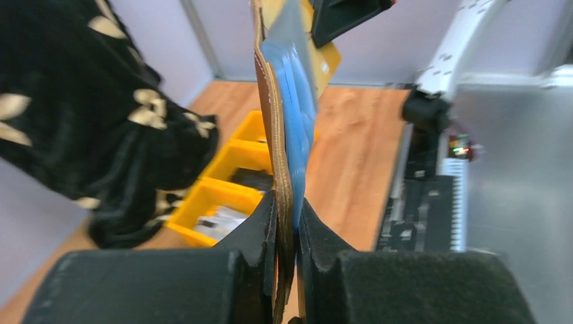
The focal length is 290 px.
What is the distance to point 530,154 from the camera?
0.58 metres

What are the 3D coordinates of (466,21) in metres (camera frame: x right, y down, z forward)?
(0.307, -0.252, 0.507)

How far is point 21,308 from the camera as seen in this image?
1.966 ft

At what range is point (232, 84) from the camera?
1.03 metres

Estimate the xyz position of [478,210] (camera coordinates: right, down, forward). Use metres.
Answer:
(0.343, 0.083, 0.530)

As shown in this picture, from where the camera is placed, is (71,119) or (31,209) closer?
(71,119)

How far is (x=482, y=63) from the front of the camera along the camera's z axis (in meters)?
0.76

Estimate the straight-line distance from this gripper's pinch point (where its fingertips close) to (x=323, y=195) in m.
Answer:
0.49

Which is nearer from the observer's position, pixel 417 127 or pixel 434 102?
pixel 434 102

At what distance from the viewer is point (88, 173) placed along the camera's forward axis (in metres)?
0.57

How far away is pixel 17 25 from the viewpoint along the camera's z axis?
1.475ft

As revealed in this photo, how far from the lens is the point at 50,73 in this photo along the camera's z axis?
1.583 feet

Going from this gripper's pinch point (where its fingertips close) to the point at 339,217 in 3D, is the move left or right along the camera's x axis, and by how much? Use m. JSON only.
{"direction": "right", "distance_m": 0.096}

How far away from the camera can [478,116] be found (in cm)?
68.5

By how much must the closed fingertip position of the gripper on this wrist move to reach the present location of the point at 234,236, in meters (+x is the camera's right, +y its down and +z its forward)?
(-0.017, 0.004, -0.057)

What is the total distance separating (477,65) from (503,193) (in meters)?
0.40

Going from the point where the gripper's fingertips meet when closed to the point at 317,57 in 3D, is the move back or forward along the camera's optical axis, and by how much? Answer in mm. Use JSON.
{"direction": "forward", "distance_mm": 84}

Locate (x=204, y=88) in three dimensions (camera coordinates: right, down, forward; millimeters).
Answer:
(-326, -285, 1088)

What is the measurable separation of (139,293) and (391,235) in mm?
555

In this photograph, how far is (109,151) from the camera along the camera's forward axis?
57.4 centimetres

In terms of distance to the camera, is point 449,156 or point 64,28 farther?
point 449,156

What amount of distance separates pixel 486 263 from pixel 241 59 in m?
1.12

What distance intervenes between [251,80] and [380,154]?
2.100ft

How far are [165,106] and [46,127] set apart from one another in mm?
213

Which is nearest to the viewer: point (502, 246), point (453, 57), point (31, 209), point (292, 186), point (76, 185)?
point (292, 186)

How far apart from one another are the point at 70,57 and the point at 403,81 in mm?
828

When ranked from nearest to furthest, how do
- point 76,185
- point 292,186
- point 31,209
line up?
point 292,186, point 76,185, point 31,209
